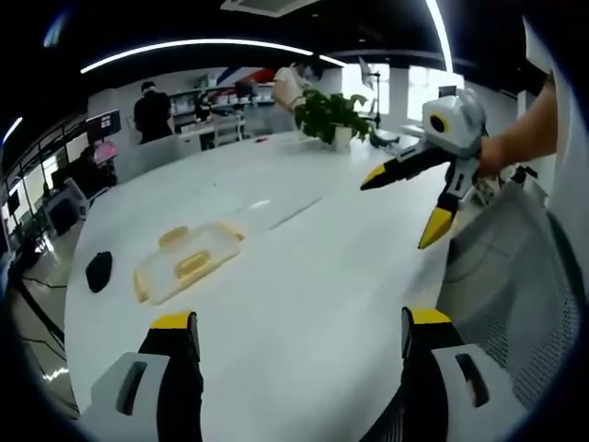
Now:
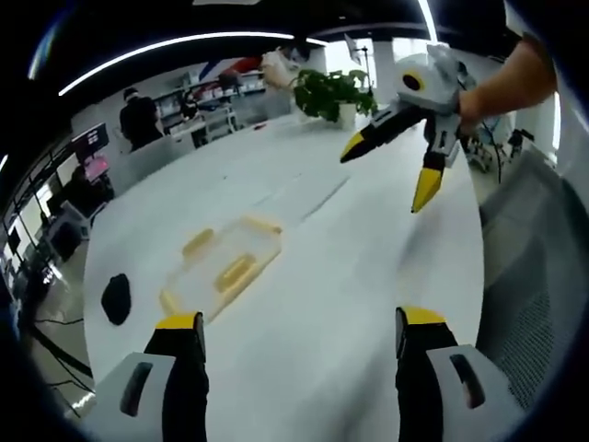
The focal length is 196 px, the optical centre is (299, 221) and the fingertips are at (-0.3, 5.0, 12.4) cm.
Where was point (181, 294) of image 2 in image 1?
[150, 275]
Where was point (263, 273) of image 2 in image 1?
[217, 270]
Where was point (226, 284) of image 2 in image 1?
[184, 273]
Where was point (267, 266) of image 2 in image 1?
[222, 265]
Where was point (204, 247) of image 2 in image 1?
[178, 241]
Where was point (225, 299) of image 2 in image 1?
[181, 285]
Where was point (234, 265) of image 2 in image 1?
[191, 258]
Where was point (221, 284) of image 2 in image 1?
[179, 272]
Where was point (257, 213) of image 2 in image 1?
[229, 220]
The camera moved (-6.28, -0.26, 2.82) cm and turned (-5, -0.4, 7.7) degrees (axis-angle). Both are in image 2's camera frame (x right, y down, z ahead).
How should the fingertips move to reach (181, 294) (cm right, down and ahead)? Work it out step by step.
Match in image 1: (150, 275)
Lens distortion: too large to triangulate
Depth ≈ 22.1 cm
Right of the camera ≈ -16.2 cm
Down from the camera ≈ 10.0 cm
Offset = (right, down, depth) - fingertips = (-16.2, 10.0, 22.1) - (-0.3, 5.0, 12.4) = (-15.9, 5.0, 9.7) cm
If I closed now, would that point be between the fingertips? no
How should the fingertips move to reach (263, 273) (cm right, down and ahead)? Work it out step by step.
Match in image 1: (217, 270)
Lens distortion: too large to triangulate
Depth ≈ 24.1 cm
Right of the camera ≈ -4.6 cm
Down from the camera ≈ 6.5 cm
Offset = (right, down, depth) - fingertips = (-4.6, 6.5, 24.1) - (-0.3, 5.0, 12.4) = (-4.3, 1.5, 11.7) cm
If I closed now, would that point be between the fingertips? no
